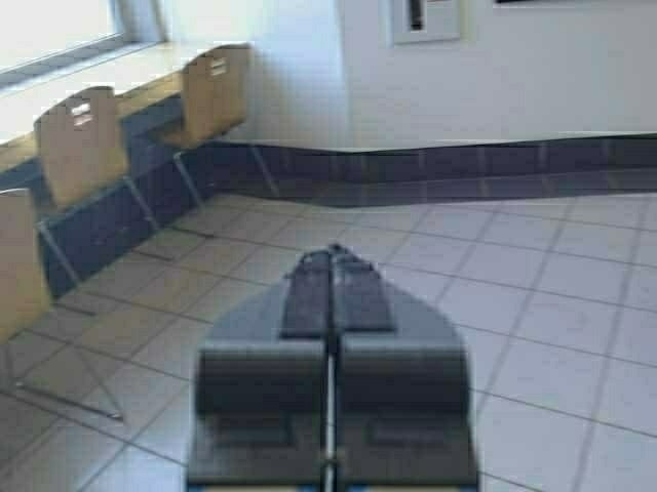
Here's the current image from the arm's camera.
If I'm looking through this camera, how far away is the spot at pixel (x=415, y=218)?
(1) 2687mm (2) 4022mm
1
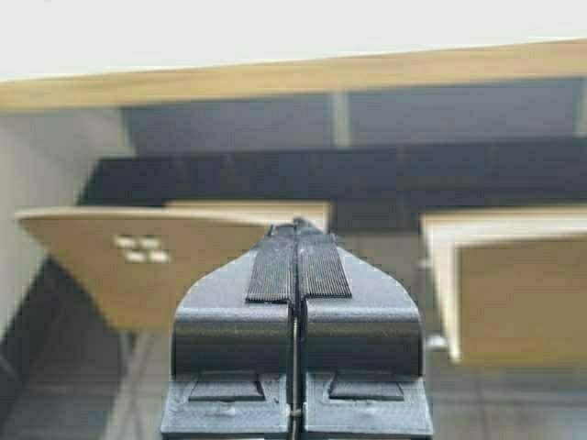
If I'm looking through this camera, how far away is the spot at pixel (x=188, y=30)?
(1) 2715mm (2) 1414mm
2
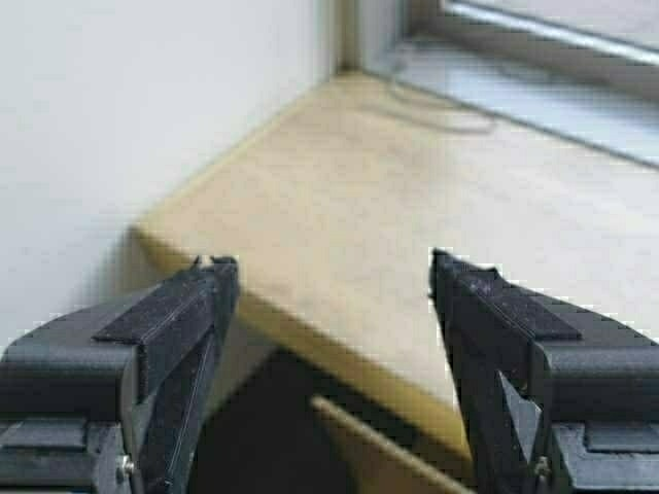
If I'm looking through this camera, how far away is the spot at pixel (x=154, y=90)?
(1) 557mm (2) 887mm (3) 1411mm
2
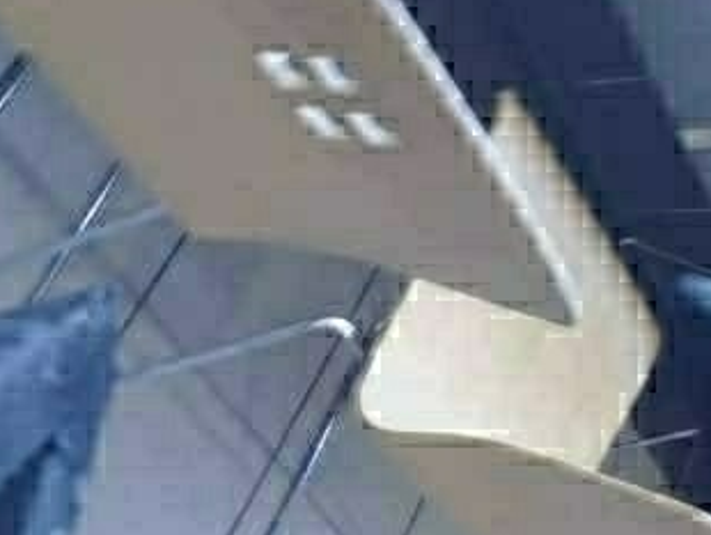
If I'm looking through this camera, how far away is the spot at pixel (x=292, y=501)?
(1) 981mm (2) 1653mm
2
